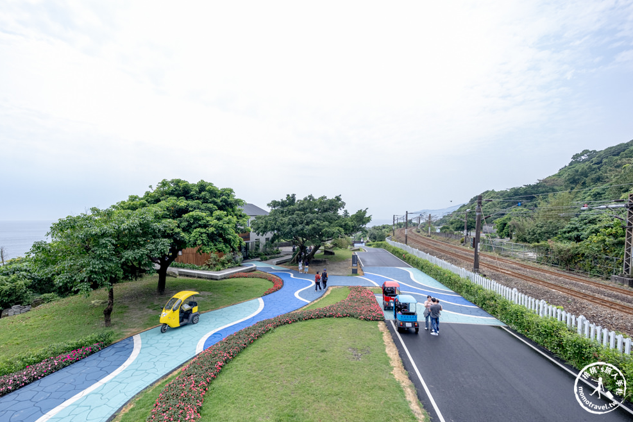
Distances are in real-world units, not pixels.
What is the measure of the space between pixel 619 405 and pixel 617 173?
57.5 meters

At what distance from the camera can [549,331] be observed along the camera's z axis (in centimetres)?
991

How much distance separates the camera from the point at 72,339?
11101 mm

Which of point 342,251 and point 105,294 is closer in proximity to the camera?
point 105,294

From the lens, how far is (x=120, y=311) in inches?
574

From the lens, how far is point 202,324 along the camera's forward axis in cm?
1305

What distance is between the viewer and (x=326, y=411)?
6.42m

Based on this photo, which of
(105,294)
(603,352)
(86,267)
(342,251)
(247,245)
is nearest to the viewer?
(603,352)

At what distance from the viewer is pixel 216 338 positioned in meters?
11.5

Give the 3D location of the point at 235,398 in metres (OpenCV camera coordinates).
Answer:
(-2.24, 5.17, 6.95)

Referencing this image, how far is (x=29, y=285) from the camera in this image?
16.9 m

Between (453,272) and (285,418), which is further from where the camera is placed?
(453,272)

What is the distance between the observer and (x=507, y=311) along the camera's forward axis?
41.5ft

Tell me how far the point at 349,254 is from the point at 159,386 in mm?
34350

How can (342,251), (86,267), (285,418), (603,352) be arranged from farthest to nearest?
(342,251)
(86,267)
(603,352)
(285,418)

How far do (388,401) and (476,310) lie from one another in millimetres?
10876

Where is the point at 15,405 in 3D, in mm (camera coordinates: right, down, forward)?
(-8582, 5541, 7193)

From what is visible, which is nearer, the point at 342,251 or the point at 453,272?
the point at 453,272

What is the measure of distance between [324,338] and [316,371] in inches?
97.1

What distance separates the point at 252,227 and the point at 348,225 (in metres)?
10.6

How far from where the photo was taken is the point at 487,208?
7799 cm

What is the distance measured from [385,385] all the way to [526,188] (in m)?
93.6

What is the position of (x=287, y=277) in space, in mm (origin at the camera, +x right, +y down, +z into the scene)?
(-2777, 6456, 24397)
